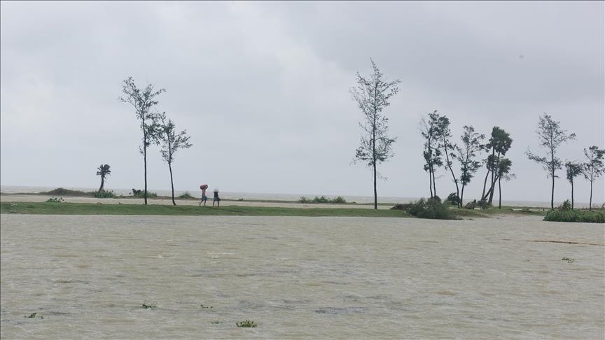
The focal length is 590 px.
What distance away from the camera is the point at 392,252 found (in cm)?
2248

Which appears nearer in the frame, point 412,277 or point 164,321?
point 164,321

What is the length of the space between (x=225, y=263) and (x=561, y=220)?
149 feet

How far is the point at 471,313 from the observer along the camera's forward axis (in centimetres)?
1170

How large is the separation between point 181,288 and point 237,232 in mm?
15416

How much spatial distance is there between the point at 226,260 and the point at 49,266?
5.15m

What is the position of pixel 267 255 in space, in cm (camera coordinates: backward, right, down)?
(-2036, -119, 292)

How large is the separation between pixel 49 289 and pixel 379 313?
705 centimetres

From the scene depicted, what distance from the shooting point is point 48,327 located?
9484 mm

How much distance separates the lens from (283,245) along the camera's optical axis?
78.2 feet

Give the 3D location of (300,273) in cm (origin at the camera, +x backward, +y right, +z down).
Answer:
(-1641, -5, 288)

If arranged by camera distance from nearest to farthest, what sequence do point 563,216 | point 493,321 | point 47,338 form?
1. point 47,338
2. point 493,321
3. point 563,216

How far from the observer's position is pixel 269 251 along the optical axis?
843 inches

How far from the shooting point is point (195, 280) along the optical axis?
47.9 feet

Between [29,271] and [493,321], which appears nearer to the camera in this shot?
[493,321]

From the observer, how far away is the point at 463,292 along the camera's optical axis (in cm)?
1432

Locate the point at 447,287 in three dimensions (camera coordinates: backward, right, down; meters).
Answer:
(-14.83, 3.63, 2.95)

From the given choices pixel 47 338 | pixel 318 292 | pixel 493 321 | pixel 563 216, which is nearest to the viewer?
pixel 47 338

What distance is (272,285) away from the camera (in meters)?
14.3

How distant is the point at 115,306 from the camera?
447 inches

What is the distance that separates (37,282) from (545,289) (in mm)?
12286

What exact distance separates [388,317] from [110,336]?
4981mm
